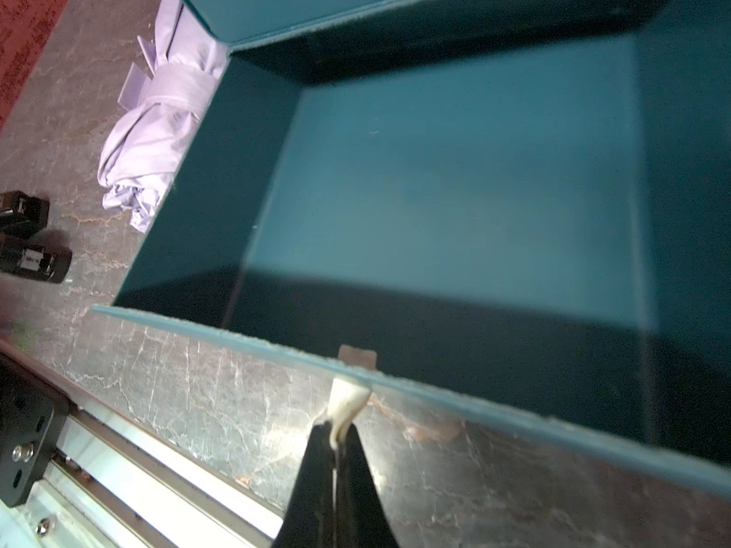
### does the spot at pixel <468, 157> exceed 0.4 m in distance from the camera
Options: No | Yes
No

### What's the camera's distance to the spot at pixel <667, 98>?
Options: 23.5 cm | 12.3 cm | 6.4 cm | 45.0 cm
12.3 cm

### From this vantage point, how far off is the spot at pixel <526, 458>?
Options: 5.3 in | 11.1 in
5.3 in

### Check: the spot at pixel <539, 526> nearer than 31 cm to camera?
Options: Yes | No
Yes

